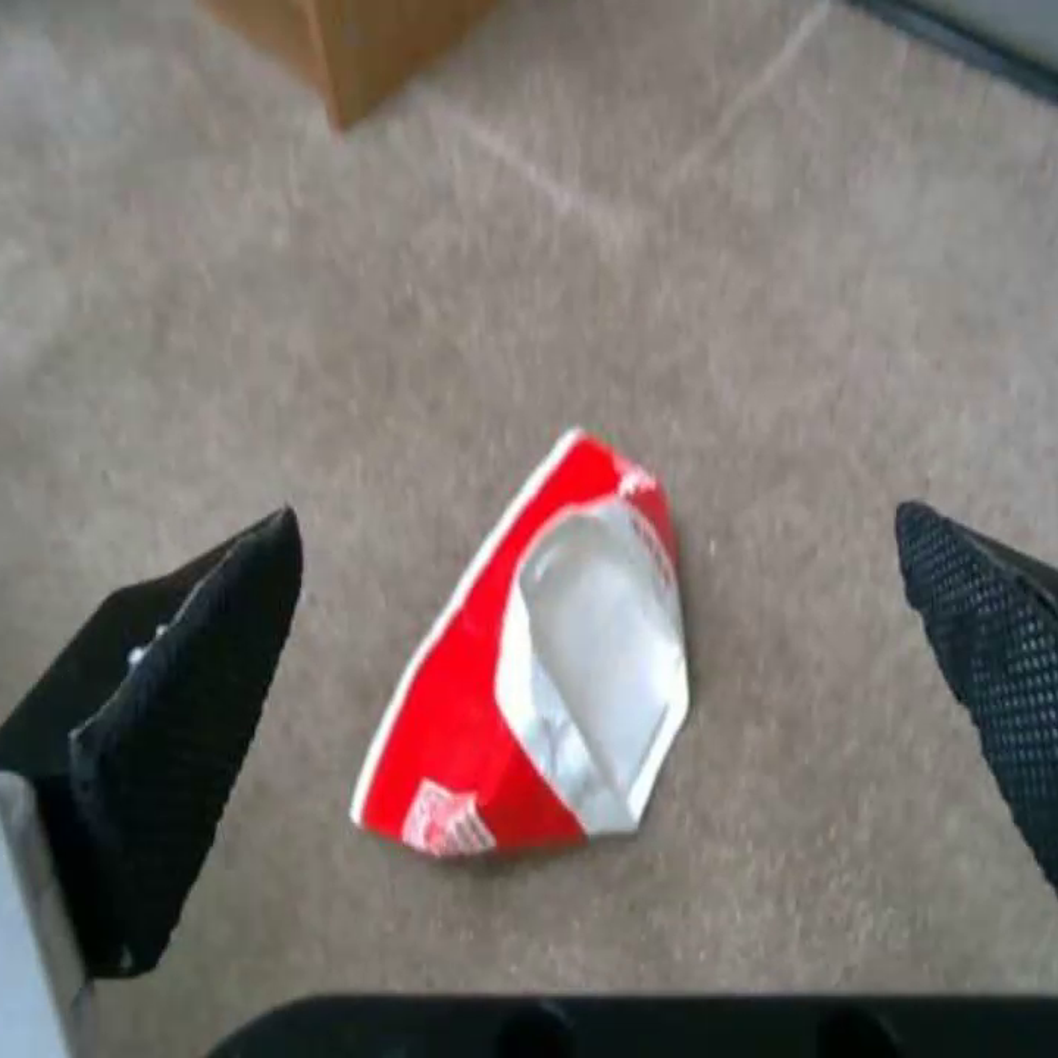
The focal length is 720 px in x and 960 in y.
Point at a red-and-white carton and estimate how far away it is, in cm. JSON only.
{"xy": [541, 700], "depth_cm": 24.6}
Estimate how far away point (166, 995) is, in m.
0.258
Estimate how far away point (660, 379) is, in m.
0.365
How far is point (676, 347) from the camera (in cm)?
37.3
